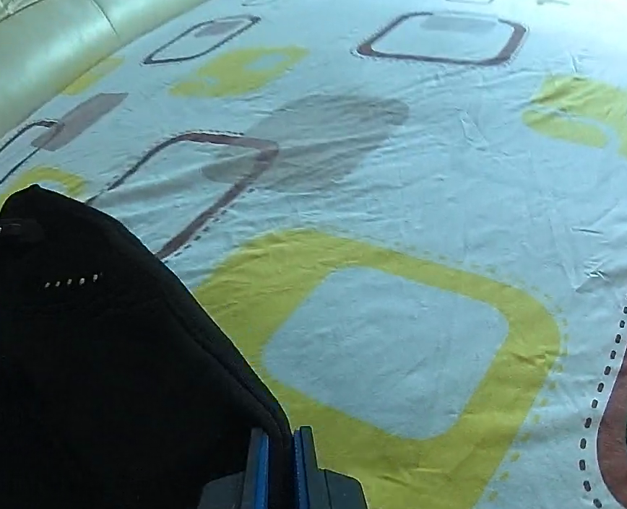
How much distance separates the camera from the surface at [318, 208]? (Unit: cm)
37.7 cm
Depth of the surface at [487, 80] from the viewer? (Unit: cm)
48.5 cm
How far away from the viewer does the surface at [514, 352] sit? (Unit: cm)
24.5 cm
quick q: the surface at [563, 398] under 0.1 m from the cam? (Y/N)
N
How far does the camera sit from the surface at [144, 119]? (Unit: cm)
63.6 cm
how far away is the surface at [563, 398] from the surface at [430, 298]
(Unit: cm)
10.9 cm
